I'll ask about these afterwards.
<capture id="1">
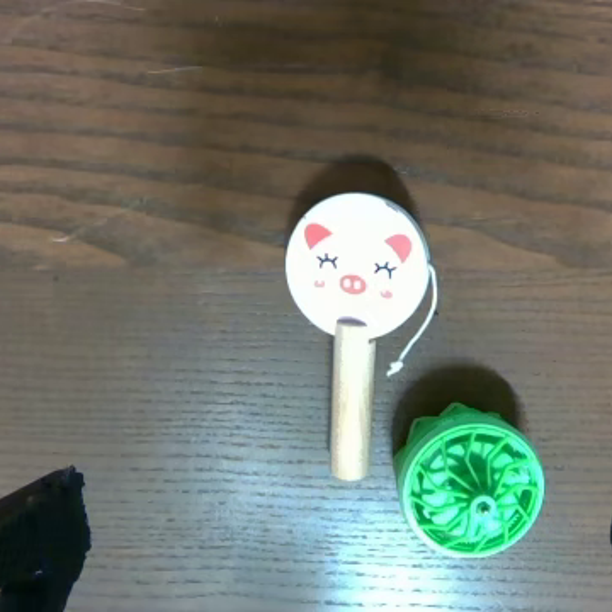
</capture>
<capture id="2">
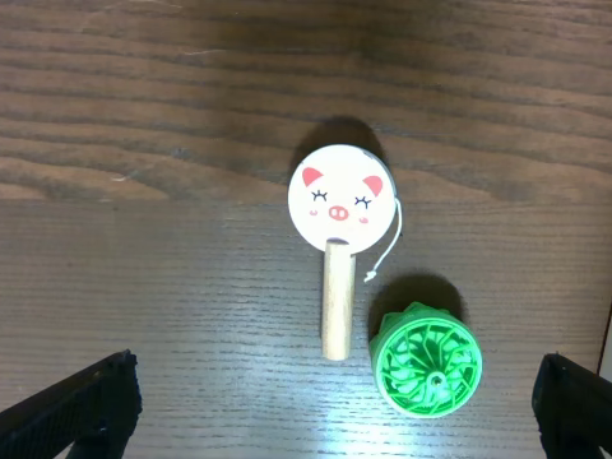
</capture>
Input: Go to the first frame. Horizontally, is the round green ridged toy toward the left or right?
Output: Right
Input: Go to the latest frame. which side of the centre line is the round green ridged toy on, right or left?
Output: Right
